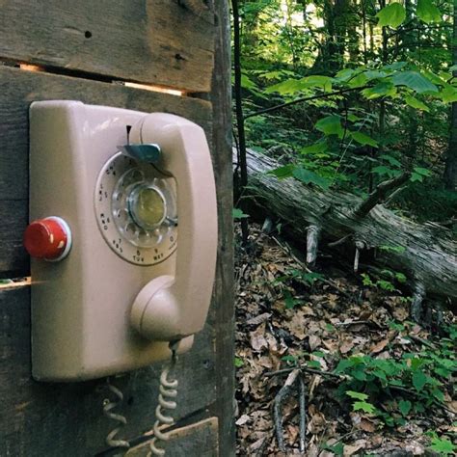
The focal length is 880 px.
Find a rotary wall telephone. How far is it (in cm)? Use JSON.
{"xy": [117, 238], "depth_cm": 69.7}
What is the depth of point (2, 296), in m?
0.684
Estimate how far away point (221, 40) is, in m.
0.886
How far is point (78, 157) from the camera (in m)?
0.676
